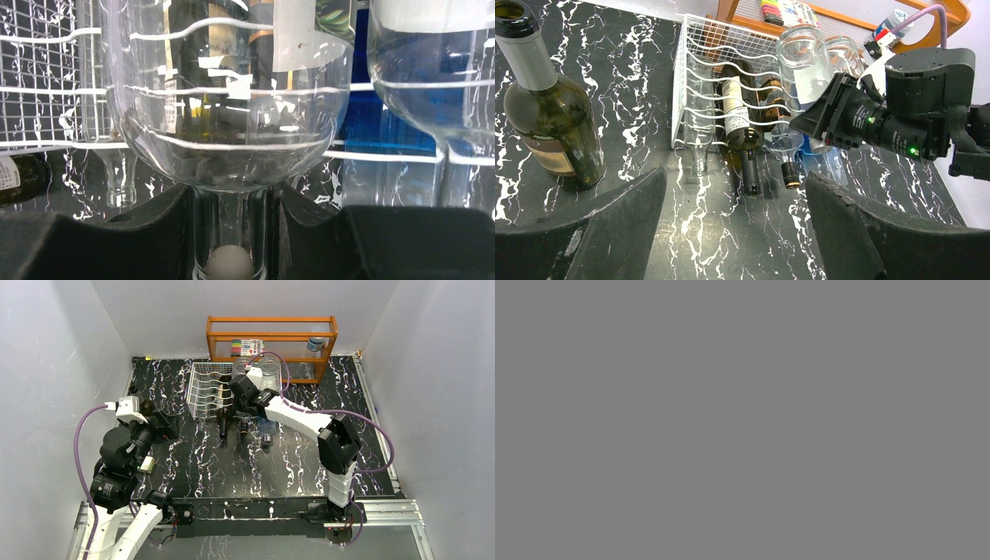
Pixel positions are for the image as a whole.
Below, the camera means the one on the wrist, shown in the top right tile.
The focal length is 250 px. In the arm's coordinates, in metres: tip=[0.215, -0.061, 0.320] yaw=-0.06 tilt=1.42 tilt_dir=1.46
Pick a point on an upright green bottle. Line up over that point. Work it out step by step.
Upright green bottle: at (550, 117)
Going straight down, the gripper lands at: (666, 246)
Offset right in the image ≈ -0.146 m
Offset up in the image ≈ 0.080 m
Image right, in the arm's axes = (cos(yaw), sin(yaw)) = (cos(-0.06), sin(-0.06)) = (0.998, -0.060)
Image up, in the arm's axes = (-sin(yaw), cos(yaw)) = (0.060, 0.998)
Move = offset right × image right + offset up × image up = -0.146 × (0.998, -0.060) + 0.080 × (0.060, 0.998) = (-0.141, 0.089) m
New position = tip + move = (0.215, -0.061) + (-0.141, 0.089) = (0.074, 0.028) m
Distance to move = √((-0.141)² + 0.089²) = 0.167 m
Lined up before the move (within 0.02 m)? 0.167 ≥ 0.02, so no
